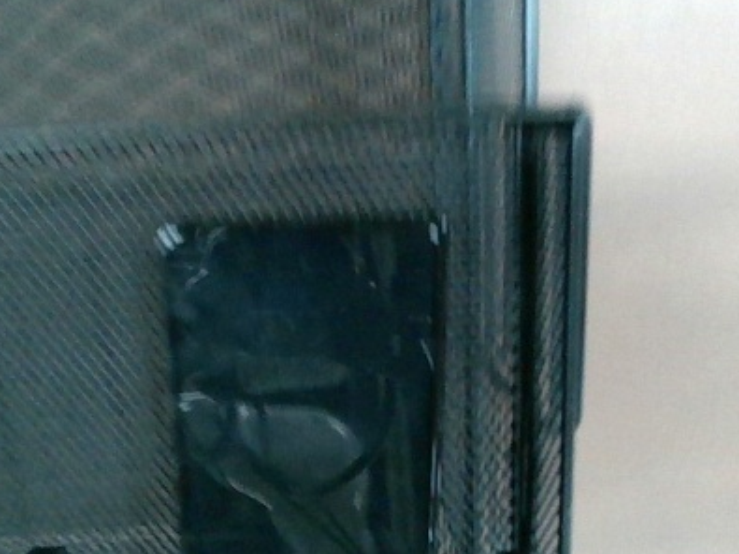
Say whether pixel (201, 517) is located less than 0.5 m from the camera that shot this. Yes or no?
Yes.
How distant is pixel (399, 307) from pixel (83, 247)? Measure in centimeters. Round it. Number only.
17
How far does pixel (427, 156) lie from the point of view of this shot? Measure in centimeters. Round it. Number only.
19
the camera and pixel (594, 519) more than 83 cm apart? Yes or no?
No.
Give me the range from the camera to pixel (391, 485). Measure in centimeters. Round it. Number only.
19
